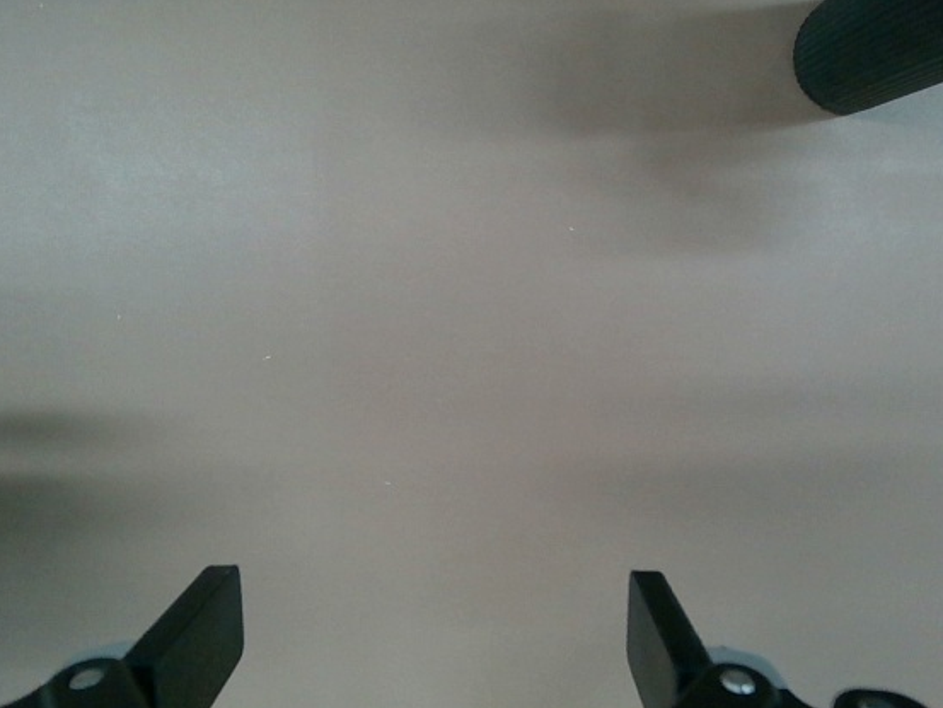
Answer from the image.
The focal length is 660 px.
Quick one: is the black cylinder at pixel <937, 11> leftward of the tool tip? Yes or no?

no

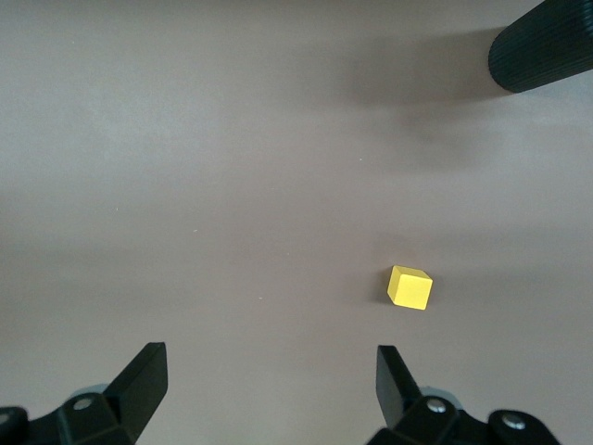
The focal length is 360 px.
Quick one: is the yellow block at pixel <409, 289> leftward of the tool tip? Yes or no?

no

